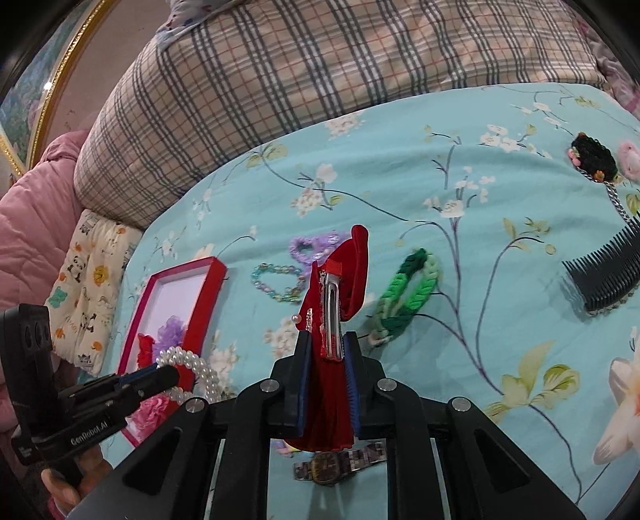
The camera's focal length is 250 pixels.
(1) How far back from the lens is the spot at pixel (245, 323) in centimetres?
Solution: 25.5
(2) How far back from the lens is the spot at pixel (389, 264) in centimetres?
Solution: 21.9
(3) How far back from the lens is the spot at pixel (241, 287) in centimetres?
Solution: 29.0
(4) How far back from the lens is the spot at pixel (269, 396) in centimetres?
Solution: 7.2
